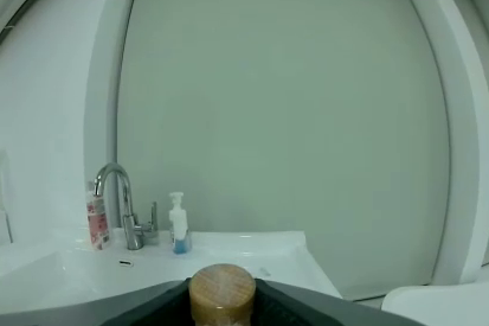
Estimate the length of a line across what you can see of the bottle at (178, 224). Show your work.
True size ≈ 16.7 cm
Endpoints: (175, 192), (182, 253)
Size in the image = √((182 - 175)² + (253 - 192)²) = 61 px
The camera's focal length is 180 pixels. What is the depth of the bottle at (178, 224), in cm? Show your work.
Distance = focal length · true size / size in the image = 180 · 16.7 / 61 = 49.3 cm
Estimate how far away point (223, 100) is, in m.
0.627
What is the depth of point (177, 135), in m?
0.670
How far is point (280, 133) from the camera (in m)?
0.602
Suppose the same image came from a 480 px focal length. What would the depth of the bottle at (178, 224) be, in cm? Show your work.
Distance = focal length · true size / size in the image = 480 · 16.7 / 61 = 131.4 cm
